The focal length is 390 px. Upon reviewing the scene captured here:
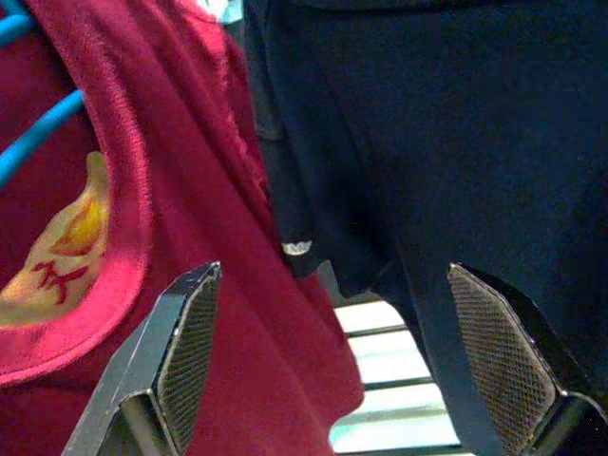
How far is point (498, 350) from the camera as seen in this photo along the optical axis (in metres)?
0.087

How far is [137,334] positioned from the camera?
0.260 ft

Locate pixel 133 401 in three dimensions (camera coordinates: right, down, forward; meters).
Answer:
(-0.030, 0.031, 0.066)

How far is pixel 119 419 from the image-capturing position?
64mm

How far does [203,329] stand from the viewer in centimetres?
9.0

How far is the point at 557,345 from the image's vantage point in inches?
2.93

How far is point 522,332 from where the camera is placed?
0.078m

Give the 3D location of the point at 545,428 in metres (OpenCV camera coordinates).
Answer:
(0.044, 0.038, 0.070)

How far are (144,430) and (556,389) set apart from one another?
7.3cm

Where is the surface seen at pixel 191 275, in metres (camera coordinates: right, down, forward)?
(-0.029, 0.013, 0.098)

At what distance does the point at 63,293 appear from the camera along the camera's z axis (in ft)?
0.578

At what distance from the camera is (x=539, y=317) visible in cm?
8.2

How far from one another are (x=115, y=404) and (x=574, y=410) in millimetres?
79

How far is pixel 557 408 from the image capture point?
6.7cm
